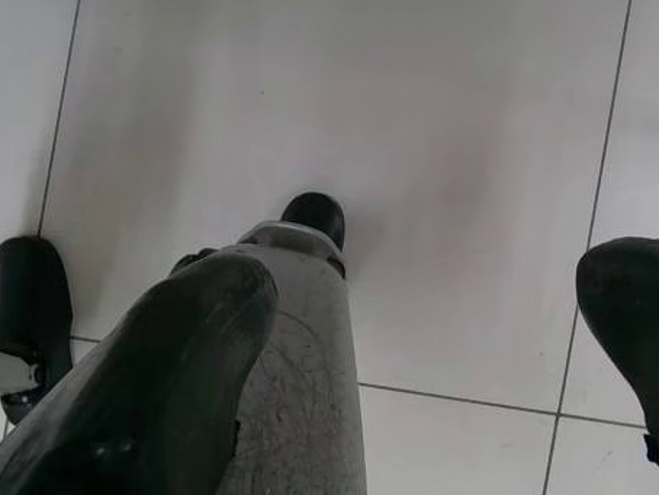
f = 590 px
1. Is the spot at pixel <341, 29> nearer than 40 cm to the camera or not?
No
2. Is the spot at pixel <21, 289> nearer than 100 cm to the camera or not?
Yes
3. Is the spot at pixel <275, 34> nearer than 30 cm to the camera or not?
No
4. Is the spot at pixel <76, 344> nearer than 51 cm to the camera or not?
No
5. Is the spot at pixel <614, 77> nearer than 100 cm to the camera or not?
Yes
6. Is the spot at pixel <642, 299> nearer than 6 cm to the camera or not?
No
